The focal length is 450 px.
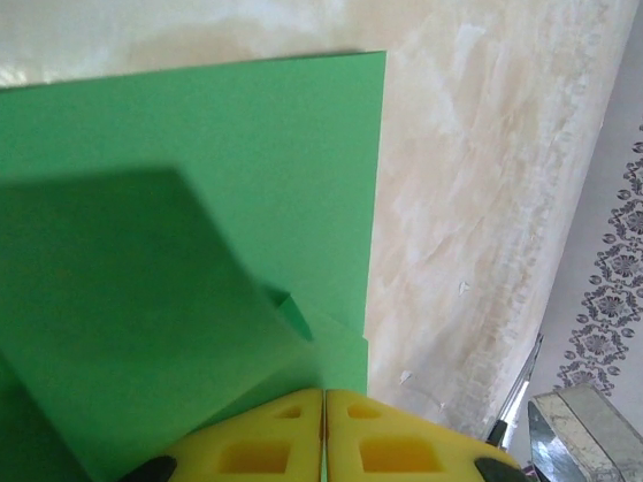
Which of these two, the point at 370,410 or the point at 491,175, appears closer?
the point at 370,410

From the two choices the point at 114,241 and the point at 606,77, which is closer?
the point at 114,241

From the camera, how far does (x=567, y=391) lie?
157 mm

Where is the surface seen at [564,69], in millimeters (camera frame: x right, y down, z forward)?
(130, -92, 241)

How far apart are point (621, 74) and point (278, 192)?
62.8 cm

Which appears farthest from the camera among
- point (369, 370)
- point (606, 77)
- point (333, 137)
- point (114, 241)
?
point (606, 77)

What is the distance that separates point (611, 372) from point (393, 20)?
2.271ft

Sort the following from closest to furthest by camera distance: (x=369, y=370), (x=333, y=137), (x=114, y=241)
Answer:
(x=114, y=241) → (x=333, y=137) → (x=369, y=370)

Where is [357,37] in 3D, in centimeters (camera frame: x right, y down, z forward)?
(0.6, -3.5, 7.9)

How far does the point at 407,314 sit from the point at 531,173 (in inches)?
5.96

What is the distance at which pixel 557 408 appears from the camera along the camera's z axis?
0.15 metres

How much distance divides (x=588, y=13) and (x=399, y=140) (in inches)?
8.98

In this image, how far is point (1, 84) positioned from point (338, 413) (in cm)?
6.6

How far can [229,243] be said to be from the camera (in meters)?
0.06

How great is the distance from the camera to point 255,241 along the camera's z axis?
0.07 m

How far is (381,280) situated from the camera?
117 millimetres

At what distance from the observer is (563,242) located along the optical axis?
0.53 m

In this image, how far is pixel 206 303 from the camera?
0.06 m

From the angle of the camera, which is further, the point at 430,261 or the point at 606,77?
the point at 606,77

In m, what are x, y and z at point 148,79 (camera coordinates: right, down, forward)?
(-0.019, -0.017, 0.049)

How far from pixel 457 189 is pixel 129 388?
0.392ft

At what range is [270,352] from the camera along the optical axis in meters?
0.08

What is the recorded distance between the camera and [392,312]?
0.13m
